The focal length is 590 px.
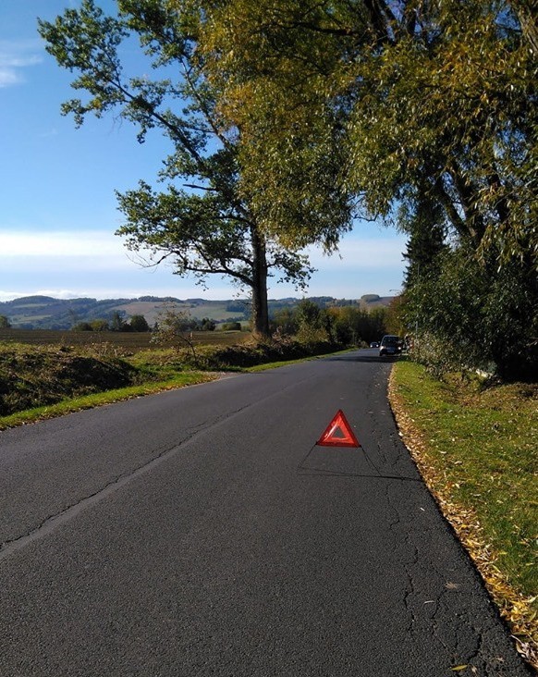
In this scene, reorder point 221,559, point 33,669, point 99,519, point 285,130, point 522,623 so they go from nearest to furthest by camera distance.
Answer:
point 33,669
point 522,623
point 221,559
point 99,519
point 285,130

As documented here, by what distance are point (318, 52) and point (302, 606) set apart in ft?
38.1

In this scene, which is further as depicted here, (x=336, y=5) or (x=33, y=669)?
(x=336, y=5)

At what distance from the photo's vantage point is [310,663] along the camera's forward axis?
3113 millimetres

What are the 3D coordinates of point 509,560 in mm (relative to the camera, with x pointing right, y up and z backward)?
(1874, -1723, -4582)

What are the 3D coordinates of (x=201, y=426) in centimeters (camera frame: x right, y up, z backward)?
(-119, -155, -1031)

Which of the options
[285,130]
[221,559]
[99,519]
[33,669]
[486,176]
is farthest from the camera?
[285,130]

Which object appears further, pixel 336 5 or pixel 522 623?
pixel 336 5

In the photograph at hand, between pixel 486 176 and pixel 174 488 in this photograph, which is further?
pixel 486 176

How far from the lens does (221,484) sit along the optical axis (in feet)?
21.5

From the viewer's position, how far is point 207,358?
2803 cm

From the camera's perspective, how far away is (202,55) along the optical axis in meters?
13.5

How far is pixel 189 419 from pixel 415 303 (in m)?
9.12

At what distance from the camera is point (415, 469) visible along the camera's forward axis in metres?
7.60

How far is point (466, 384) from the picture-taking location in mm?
19094

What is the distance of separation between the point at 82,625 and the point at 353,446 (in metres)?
5.52

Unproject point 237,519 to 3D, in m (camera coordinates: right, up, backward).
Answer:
(-0.29, -1.65, -5.37)

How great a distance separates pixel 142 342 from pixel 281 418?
2495 cm

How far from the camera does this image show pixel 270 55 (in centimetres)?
1188

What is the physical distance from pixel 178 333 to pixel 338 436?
18.5 metres

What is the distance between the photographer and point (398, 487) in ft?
21.8

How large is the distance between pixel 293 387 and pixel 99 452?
393 inches

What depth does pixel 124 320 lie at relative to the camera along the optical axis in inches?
2046
